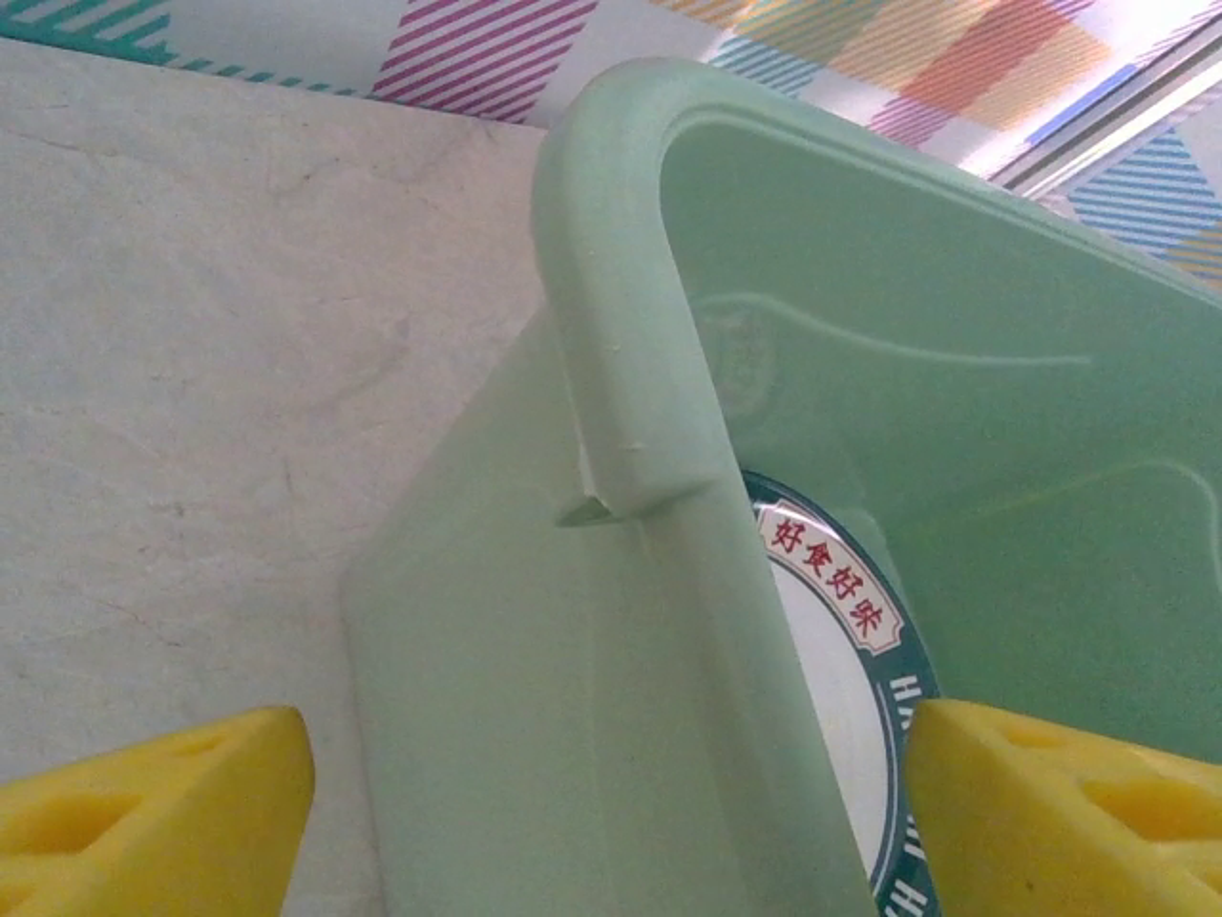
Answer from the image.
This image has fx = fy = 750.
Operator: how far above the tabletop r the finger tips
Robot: 16.6 centimeters
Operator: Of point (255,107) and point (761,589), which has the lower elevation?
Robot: point (255,107)
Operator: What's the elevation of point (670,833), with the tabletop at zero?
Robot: 16.3 centimeters
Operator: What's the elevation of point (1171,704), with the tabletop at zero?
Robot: 10.5 centimeters
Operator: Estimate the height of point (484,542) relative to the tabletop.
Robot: 11.9 centimeters
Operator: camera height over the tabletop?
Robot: 24.8 centimeters
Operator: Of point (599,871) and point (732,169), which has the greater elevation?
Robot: point (732,169)
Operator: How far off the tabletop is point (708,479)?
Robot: 19.1 centimeters
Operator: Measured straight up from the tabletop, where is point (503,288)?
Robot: 0.0 centimeters
